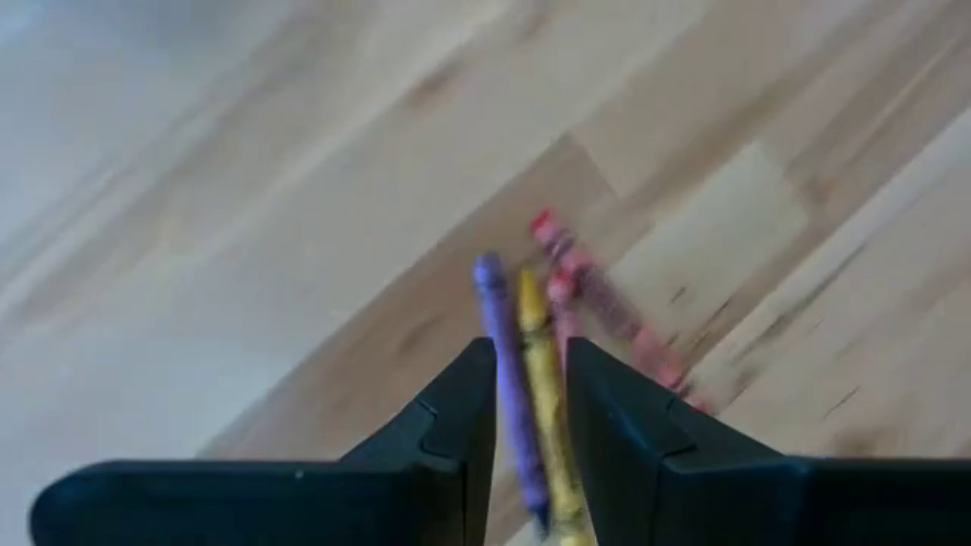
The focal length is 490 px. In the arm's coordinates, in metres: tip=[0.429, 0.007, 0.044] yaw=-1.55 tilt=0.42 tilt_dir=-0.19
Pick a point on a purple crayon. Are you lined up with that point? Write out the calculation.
Purple crayon: at (509, 378)
Going straight down, the gripper lands at: (506, 345)
Error right in the picture ≈ 0.001 m
Error up in the picture ≈ -0.010 m
Picture right, in the arm's axes = (cos(yaw), sin(yaw)) = (cos(-1.55), sin(-1.55)) = (0.021, -1.000)
Picture up, in the arm's axes = (-sin(yaw), cos(yaw)) = (1.000, 0.021)
Move = error right * picture right + error up * picture up = 0.001 * (0.021, -1.000) + (-0.010) * (1.000, 0.021) = (-0.010, -0.001) m
New position = tip + move = (0.429, 0.007) + (-0.010, -0.001) = (0.419, 0.006) m
Length of the move = sqrt((-0.010)^2 + (-0.001)^2) = 0.010 m
Lined up (within 0.02 m)? 0.010 < 0.02, so yes
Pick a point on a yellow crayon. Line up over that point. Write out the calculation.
Yellow crayon: at (540, 396)
Going straight down, the gripper lands at: (506, 345)
Error right in the picture ≈ 0.012 m
Error up in the picture ≈ -0.016 m
Picture right, in the arm's axes = (cos(yaw), sin(yaw)) = (cos(-1.55), sin(-1.55)) = (0.021, -1.000)
Picture up, in the arm's axes = (-sin(yaw), cos(yaw)) = (1.000, 0.021)
Move = error right * picture right + error up * picture up = 0.012 * (0.021, -1.000) + (-0.016) * (1.000, 0.021) = (-0.016, -0.012) m
New position = tip + move = (0.429, 0.007) + (-0.016, -0.012) = (0.413, -0.005) m
Length of the move = sqrt((-0.016)^2 + (-0.012)^2) = 0.02000 m
Lined up before the move (within 0.02 m)? 0.02000 >= 0.02, so no
